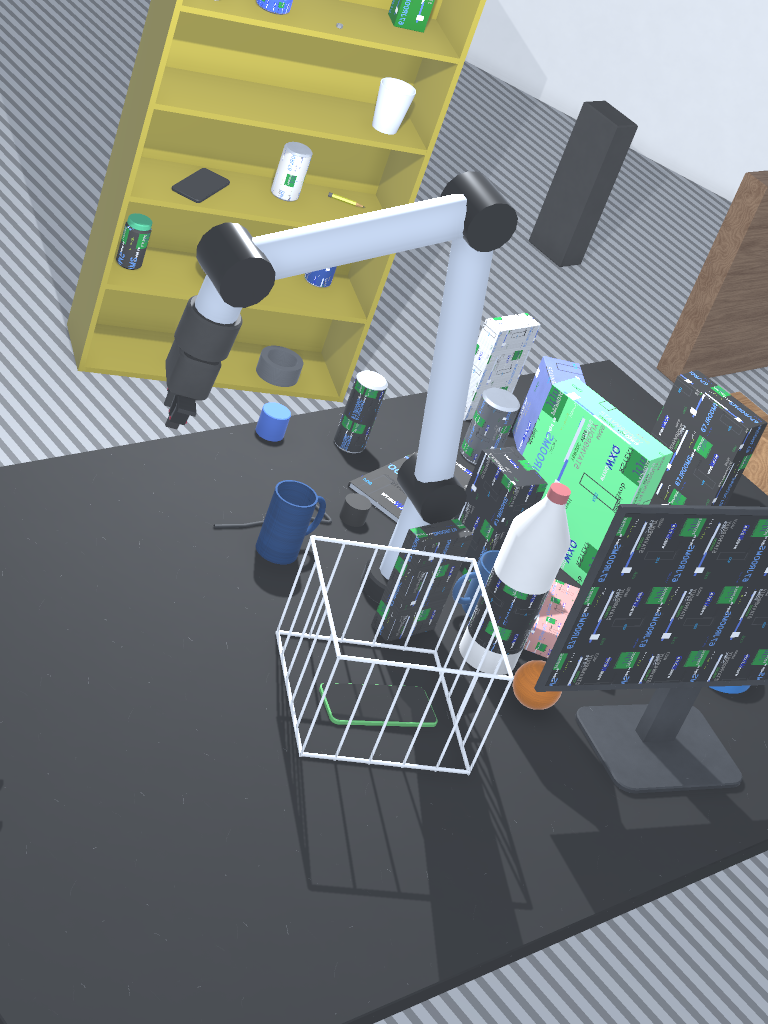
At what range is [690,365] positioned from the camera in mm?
5531

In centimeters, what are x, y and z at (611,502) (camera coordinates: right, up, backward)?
(35.2, 1.5, -314.9)

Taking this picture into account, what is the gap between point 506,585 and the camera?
113.79 inches

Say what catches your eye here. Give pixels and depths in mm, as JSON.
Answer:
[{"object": "bottle", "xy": [520, 581], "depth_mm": 2877}]

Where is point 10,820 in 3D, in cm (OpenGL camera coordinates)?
(-44.9, -37.1, -245.0)

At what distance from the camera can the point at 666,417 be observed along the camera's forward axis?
11.404 feet

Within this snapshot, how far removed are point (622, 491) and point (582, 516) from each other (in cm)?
9.4

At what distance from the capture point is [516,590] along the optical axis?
113.64 inches

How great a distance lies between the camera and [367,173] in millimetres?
4787

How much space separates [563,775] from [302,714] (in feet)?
1.279

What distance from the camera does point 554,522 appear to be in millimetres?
2841

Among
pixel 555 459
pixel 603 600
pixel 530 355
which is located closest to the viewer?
pixel 603 600

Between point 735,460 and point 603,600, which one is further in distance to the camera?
point 735,460

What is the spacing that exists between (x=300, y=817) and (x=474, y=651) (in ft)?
1.532

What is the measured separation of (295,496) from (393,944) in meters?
0.792

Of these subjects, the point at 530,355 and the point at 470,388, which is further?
the point at 530,355

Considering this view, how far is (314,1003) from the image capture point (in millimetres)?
2367

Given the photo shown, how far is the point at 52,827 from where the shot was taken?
2462 millimetres
